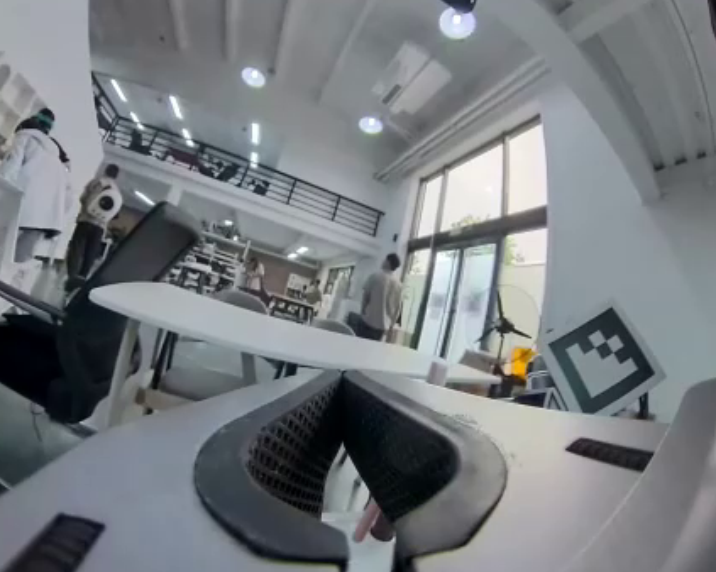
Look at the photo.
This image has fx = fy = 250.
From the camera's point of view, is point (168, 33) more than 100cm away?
yes
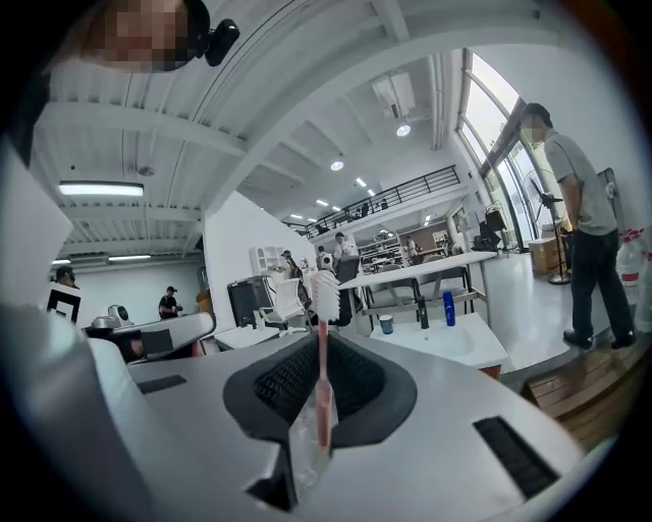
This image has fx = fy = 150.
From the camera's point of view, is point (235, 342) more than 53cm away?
yes
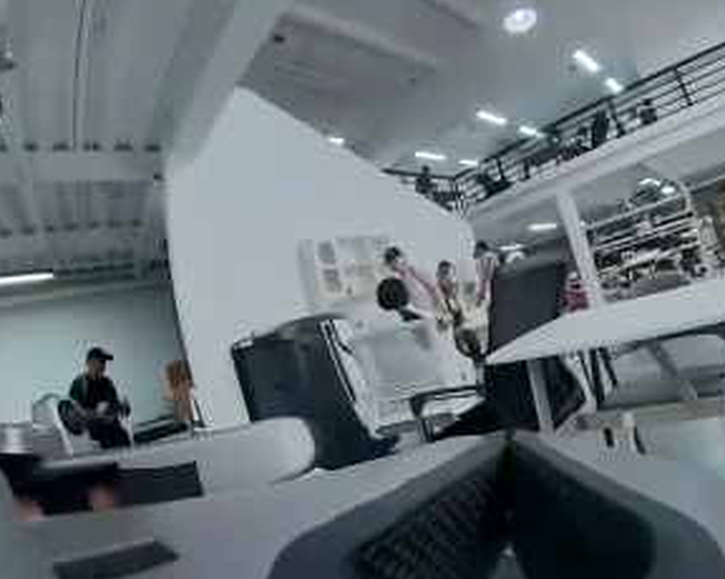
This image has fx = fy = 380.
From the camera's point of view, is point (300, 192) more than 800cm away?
no
